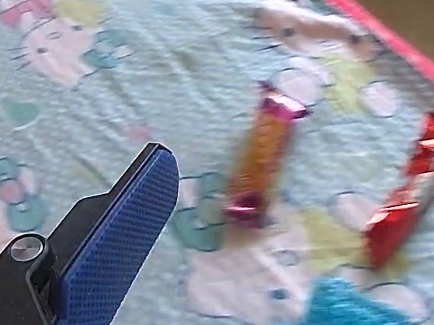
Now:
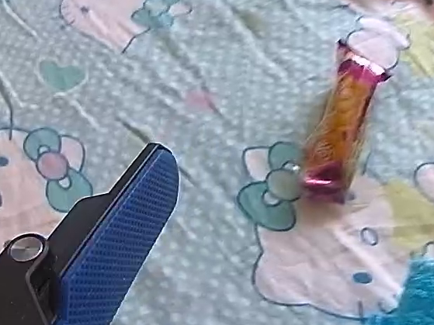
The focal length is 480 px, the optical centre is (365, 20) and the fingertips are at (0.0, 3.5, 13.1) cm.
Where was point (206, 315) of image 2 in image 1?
[141, 323]
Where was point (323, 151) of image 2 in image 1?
[244, 181]
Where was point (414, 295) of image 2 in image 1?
[312, 309]
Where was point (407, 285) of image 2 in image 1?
[311, 301]
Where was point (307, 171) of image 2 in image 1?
[231, 199]
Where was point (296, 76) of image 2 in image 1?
[226, 113]
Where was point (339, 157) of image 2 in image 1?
[258, 187]
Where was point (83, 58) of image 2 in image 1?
[39, 96]
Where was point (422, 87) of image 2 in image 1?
[343, 121]
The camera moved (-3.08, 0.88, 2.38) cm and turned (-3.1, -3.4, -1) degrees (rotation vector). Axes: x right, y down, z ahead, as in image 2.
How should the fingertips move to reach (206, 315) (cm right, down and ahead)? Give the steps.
Match in image 1: (141, 323)
Lens distortion: too large to triangulate
Estimated depth ≈ 16.1 cm
Right of the camera ≈ -6.5 cm
Down from the camera ≈ 12.1 cm
Offset = (right, down, depth) − fingertips = (-6.5, 12.1, 16.1) − (0.0, 3.5, 13.1) = (-6.5, 8.6, 3.0) cm
Between the fingers? no
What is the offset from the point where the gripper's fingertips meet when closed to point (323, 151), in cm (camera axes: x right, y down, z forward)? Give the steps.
Match in image 1: (244, 181)
Lens distortion: too large to triangulate
Estimated depth ≈ 21.7 cm
Right of the camera ≈ -2.0 cm
Down from the camera ≈ 6.1 cm
Offset = (right, down, depth) − fingertips = (-2.0, 6.1, 21.7) − (0.0, 3.5, 13.1) = (-2.0, 2.6, 8.6) cm
Between the fingers? no
